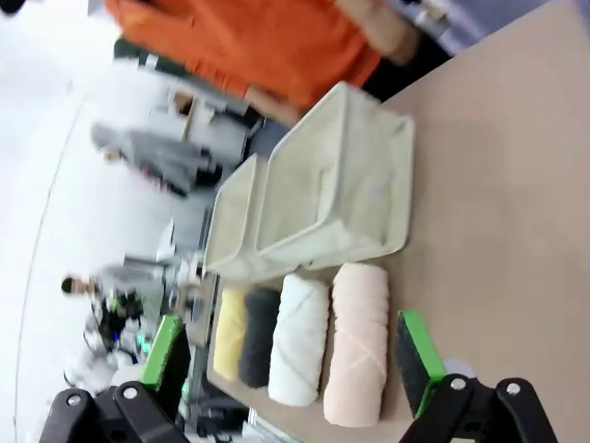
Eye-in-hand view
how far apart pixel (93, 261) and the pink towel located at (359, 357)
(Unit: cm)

492.4 cm.

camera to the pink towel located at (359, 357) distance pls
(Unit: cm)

45.3 cm.

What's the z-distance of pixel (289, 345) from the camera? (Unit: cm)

58.6 cm.

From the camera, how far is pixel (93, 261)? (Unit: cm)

451.6 cm.

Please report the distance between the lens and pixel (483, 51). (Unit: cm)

44.3 cm.

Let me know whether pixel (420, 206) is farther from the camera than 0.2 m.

Yes.

